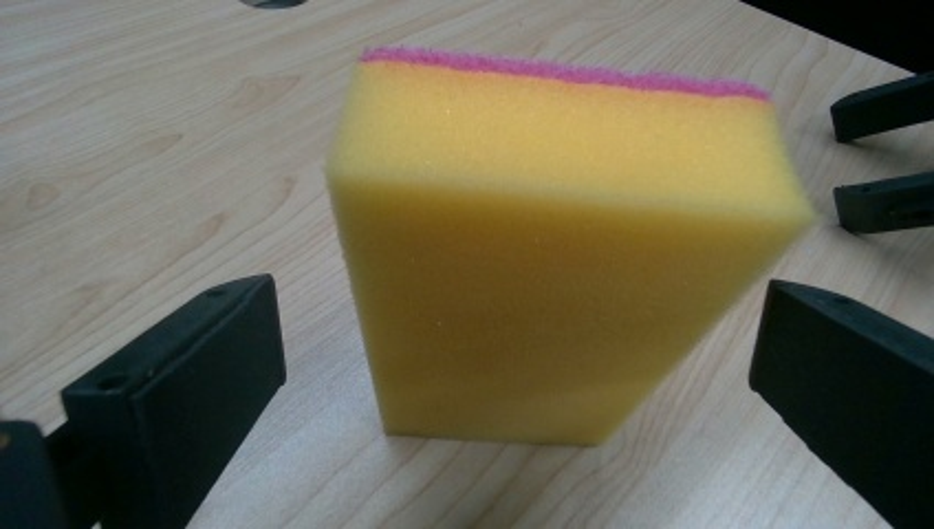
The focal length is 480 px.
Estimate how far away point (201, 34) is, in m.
0.268
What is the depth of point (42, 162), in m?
0.203
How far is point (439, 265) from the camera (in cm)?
7.7
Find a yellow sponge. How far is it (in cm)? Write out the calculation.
Location: (562, 252)
Edges: (340, 235), (756, 279)
Apparent size = sqrt((756 - 340)^2 + (279 - 235)^2) = 418 px
Physical size ≈ 6.6 cm
Distance = focal length * physical size / apparent size = 480 * 6.6 / 418 = 7.6 cm
